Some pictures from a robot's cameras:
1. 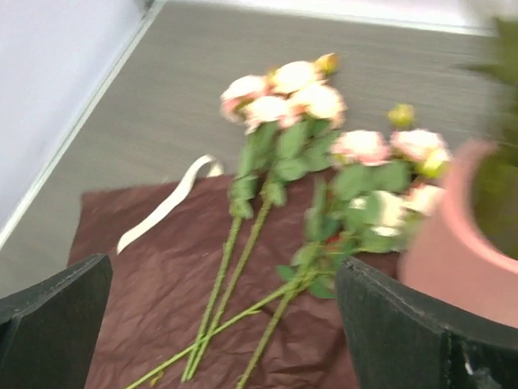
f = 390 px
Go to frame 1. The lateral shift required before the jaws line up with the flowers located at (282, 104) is 8.3 cm to the right.
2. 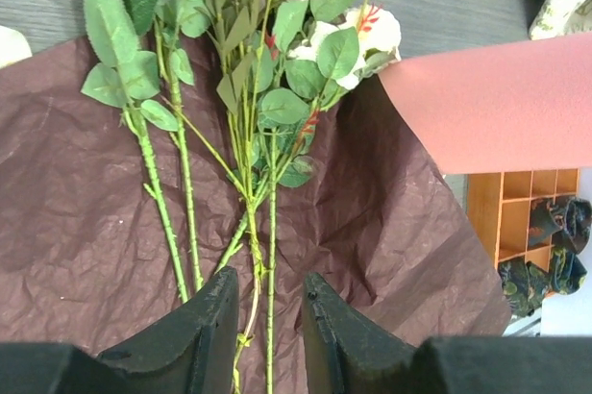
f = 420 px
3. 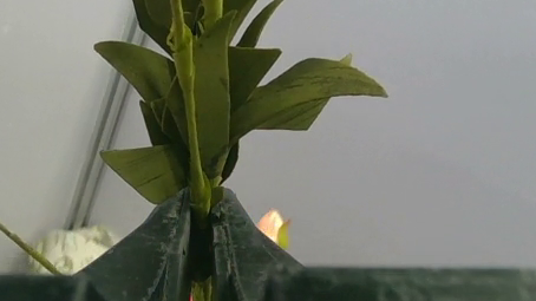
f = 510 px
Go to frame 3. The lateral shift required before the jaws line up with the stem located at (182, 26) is 0.3 cm to the left.
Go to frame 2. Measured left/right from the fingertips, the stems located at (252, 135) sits 1.7 cm to the left.
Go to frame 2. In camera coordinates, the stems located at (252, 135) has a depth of 35.7 cm.
